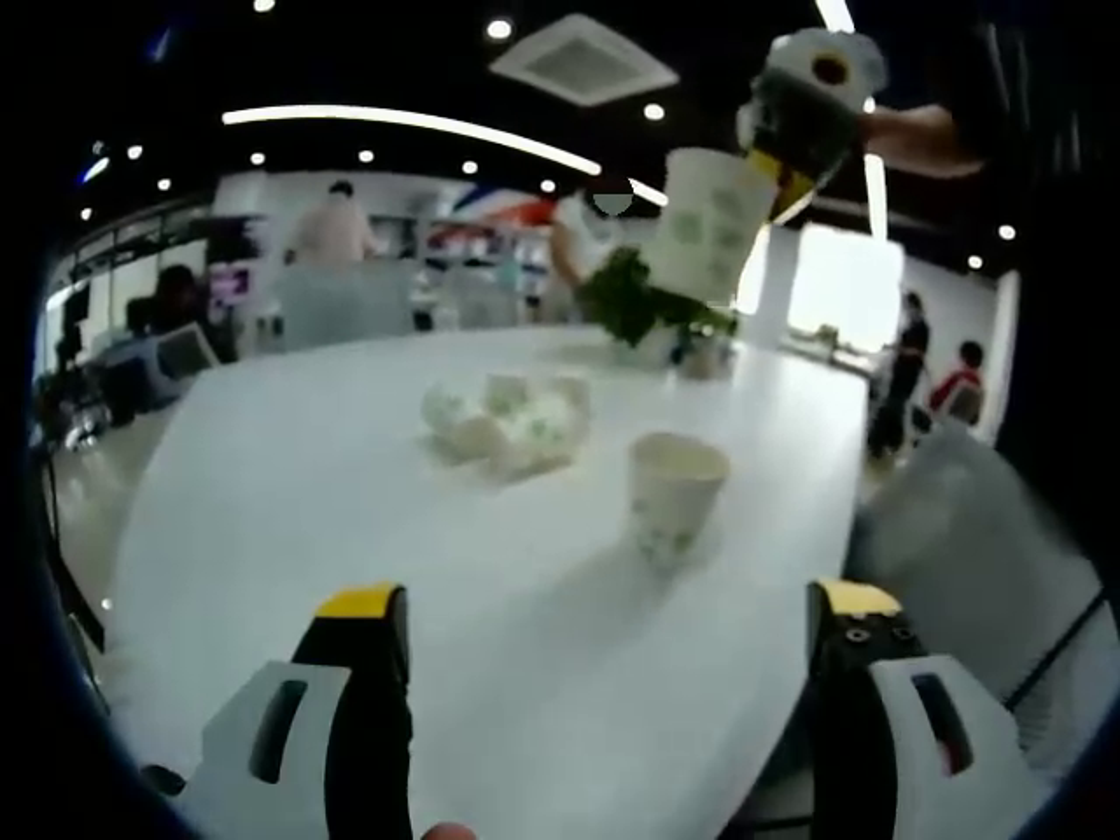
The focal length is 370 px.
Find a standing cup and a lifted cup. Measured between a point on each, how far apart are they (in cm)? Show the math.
Standing cup: pixel (676, 497), depth: about 23.1 cm
Lifted cup: pixel (714, 217), depth: about 16.2 cm
Gap in the image plane: about 15.2 cm
Depth gap = 23.1 - 16.2 = 6.9 cm
Straight-line distance = sqrt(gap in the image plane^2 + depth gap^2) = sqrt(15.2^2 + 6.9^2) = 16.7 cm
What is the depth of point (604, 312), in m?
0.908
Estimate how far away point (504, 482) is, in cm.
35.9
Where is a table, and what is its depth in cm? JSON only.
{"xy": [280, 527], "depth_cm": 22.5}
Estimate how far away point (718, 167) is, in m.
0.150
